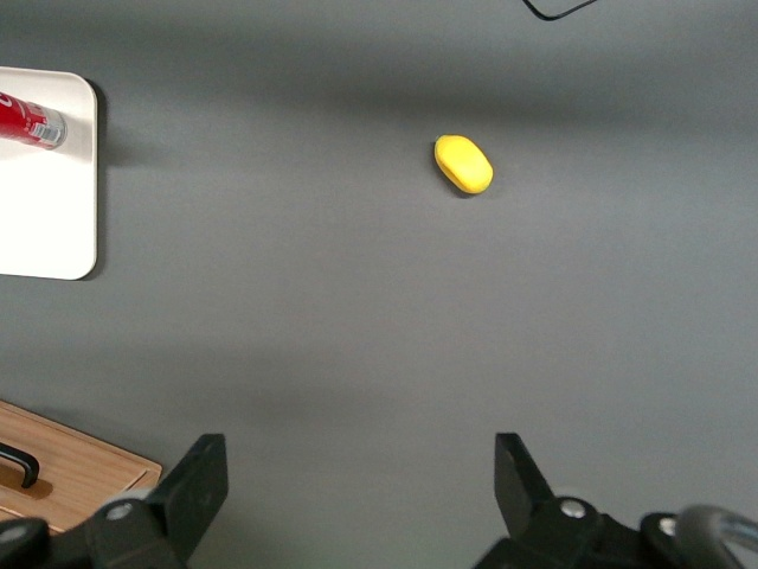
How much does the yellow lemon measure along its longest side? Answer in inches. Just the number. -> 3.1
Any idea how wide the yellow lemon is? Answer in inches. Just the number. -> 1.9
